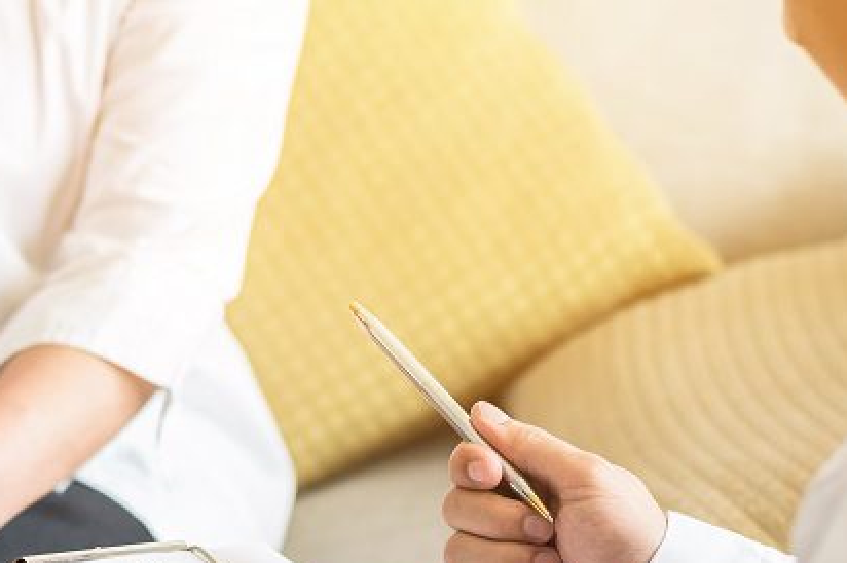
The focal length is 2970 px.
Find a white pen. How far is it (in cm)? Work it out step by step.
Location: (443, 403)
Endpoints: (352, 303), (551, 518)
Span in pixels = sqrt((551 - 352)^2 + (518 - 303)^2) = 293 px
Actual span: about 14.4 cm
Depth = focal length * actual span / span in pixels = 2970 * 14.4 / 293 = 146.0 cm
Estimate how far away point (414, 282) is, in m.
2.242
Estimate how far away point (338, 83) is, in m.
2.248
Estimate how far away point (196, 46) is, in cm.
187.2
